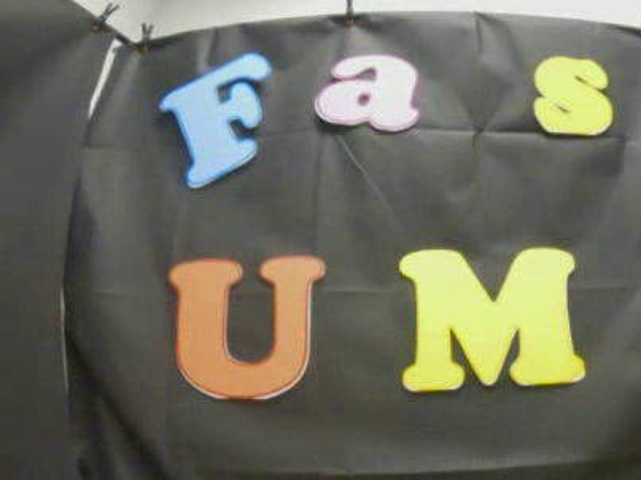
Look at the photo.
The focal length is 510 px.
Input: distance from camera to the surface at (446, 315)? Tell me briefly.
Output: 91.1 cm.
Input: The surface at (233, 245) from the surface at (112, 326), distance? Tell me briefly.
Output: They're about 31.2 cm apart.
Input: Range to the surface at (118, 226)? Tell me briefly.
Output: Roughly 104.5 cm.
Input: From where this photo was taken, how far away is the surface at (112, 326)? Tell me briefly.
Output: I'd estimate 96.6 cm.
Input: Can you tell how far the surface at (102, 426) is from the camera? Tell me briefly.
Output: Around 93.6 cm.
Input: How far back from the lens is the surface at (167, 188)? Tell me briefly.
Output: 109.1 cm from the camera.
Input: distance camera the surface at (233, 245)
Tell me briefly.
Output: The surface at (233, 245) sits about 102.2 cm away.
